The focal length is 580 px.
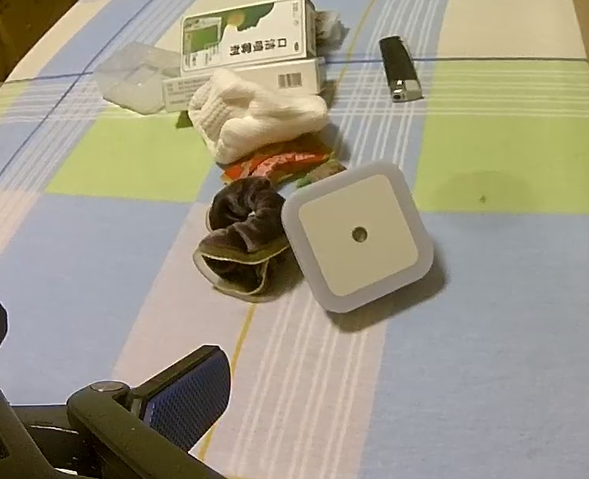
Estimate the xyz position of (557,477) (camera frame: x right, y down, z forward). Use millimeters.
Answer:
(110, 106, 223)

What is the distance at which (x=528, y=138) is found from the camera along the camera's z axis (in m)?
0.371

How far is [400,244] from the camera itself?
29.3 centimetres

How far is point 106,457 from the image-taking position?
0.260ft

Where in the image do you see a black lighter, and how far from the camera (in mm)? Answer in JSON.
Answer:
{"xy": [400, 70], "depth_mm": 444}

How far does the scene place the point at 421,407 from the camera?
0.865 ft

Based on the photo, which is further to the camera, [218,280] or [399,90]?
[399,90]

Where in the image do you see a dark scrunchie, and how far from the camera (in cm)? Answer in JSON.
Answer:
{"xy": [248, 241], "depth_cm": 31.4}

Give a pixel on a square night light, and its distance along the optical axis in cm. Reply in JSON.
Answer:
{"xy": [358, 238], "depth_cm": 29.2}

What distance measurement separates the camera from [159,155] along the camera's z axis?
0.451m

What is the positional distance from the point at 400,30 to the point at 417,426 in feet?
1.202

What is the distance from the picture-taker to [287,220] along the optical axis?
29.0cm

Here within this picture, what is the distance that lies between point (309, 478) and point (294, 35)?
34.2 cm

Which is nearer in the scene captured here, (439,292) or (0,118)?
(439,292)

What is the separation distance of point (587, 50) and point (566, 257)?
221 mm

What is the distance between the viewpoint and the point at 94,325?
1.136 ft

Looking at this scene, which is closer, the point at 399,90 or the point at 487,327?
the point at 487,327

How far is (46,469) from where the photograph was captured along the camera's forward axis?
0.221ft

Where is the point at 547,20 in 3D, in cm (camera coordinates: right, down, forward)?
(22.1, -19.8, 46.7)

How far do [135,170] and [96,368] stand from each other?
17.3 cm
